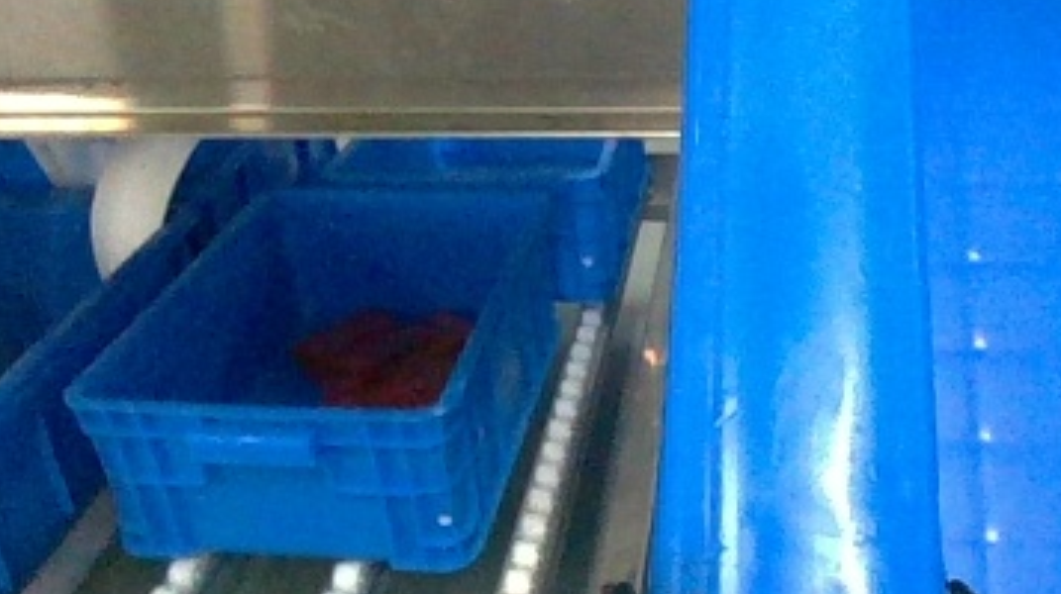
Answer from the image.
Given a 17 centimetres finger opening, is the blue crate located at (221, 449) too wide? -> yes
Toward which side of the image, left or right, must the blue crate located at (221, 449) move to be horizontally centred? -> right
